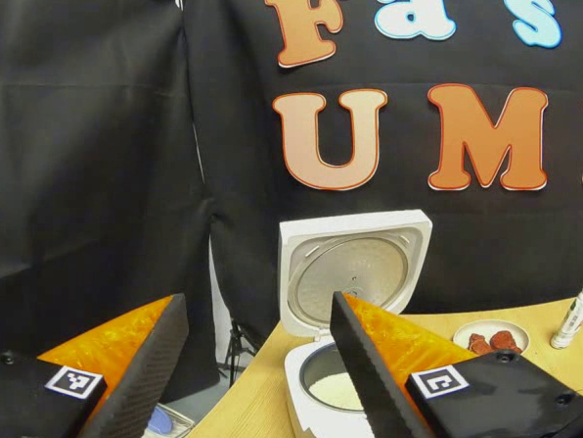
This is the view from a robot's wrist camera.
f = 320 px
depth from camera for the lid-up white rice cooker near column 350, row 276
18.6 inches
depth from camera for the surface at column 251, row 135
37.2 inches
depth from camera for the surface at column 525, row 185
27.6 inches
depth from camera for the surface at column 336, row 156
34.2 inches
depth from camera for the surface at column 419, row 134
30.3 inches
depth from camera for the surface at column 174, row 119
33.8 inches
